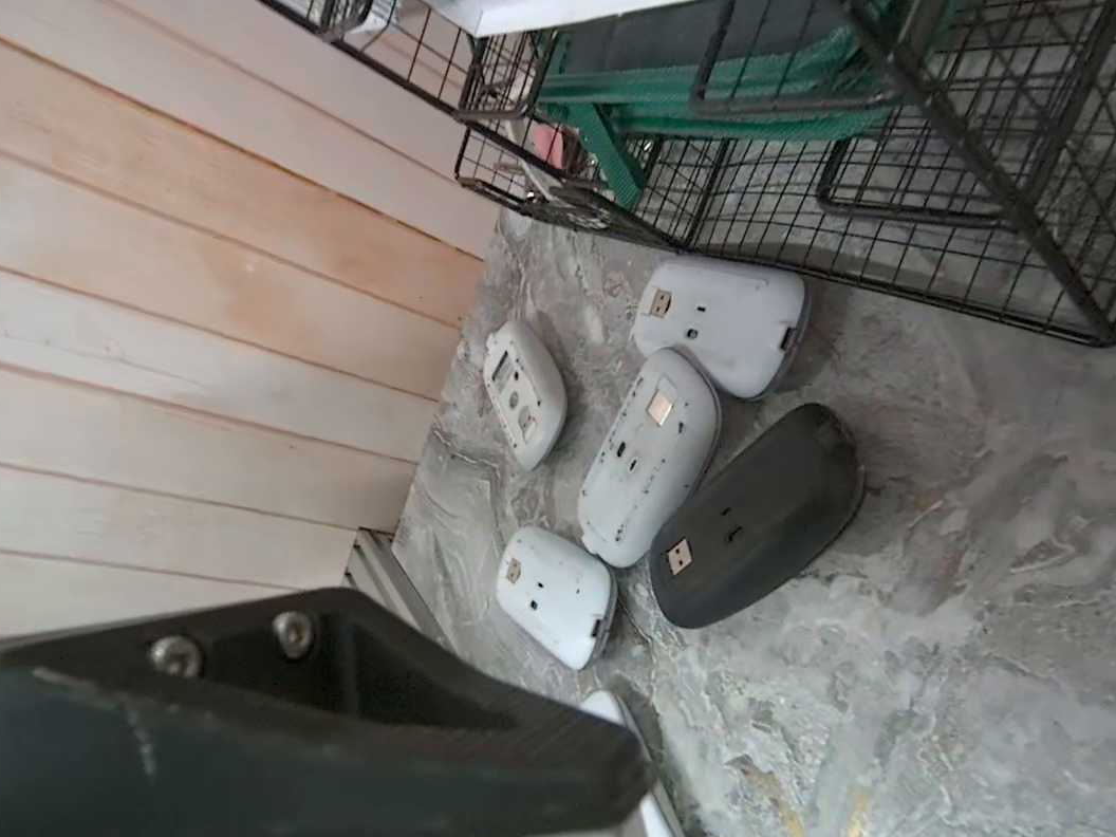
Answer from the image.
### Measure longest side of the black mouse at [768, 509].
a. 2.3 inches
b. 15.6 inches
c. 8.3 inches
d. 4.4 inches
d.

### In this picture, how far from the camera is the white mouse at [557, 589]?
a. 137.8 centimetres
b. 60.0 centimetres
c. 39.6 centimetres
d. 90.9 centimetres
c.

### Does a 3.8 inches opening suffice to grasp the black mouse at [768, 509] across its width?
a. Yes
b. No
a.

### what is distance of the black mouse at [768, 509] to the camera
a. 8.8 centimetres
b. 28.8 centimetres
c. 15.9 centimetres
b.

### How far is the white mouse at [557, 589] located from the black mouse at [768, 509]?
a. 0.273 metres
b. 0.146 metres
b.

